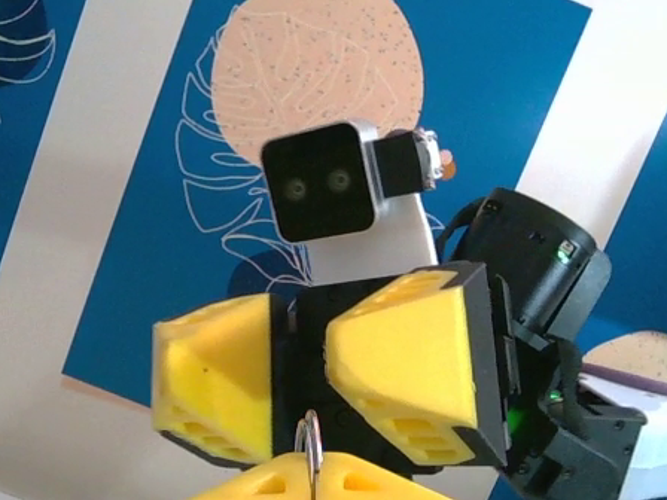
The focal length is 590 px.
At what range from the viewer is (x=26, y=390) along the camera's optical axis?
688 mm

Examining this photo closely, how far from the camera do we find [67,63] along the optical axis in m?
0.651

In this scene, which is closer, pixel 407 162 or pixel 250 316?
pixel 250 316

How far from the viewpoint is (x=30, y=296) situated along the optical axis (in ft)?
2.222

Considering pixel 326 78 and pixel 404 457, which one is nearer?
pixel 404 457

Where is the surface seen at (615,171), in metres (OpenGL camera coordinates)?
(0.320, 0.088, -0.680)

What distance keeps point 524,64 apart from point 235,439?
0.611 meters

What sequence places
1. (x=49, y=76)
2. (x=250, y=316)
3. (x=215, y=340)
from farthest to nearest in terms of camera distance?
(x=49, y=76)
(x=250, y=316)
(x=215, y=340)

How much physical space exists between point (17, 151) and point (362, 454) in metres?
0.623

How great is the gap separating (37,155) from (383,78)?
405 millimetres

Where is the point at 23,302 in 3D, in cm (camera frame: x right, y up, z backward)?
(-37.1, -6.3, -67.8)

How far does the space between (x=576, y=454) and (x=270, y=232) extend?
458mm

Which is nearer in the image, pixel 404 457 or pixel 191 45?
pixel 404 457

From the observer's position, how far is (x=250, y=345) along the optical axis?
0.186 meters

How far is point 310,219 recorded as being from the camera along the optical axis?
8.86 inches

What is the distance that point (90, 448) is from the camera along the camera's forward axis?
0.698 metres

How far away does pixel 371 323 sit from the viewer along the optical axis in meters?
0.131

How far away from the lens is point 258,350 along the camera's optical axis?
0.625 ft

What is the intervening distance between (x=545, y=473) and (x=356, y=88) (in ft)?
1.598

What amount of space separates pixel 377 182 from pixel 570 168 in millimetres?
531

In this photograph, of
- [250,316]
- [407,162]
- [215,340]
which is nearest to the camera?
[215,340]

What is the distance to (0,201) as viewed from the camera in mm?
665

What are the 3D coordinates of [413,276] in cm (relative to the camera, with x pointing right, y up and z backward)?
(2.4, -0.8, -18.3)
